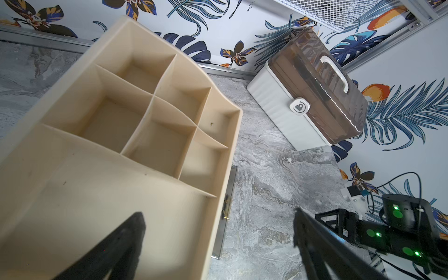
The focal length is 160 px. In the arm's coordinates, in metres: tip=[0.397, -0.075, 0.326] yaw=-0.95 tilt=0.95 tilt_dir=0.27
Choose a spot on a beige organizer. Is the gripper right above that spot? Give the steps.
Beige organizer: pixel (109, 126)
Where the gripper would land: (186, 213)
Error right in the image ≈ -0.085 m
Error up in the image ≈ 0.077 m
Image right, in the arm's axes = (cos(yaw), sin(yaw)) = (cos(-0.95), sin(-0.95)) = (0.582, -0.813)
Image up, in the arm's axes = (-sin(yaw), cos(yaw)) = (0.813, 0.582)
Move = error right × image right + error up × image up = -0.085 × (0.582, -0.813) + 0.077 × (0.813, 0.582) = (0.013, 0.114) m
New position = tip + move = (0.397, -0.075) + (0.013, 0.114) = (0.410, 0.039) m
Length of the move = √(0.013² + 0.114²) = 0.115 m
Lined up (within 0.02 m)? 0.115 ≥ 0.02, so no
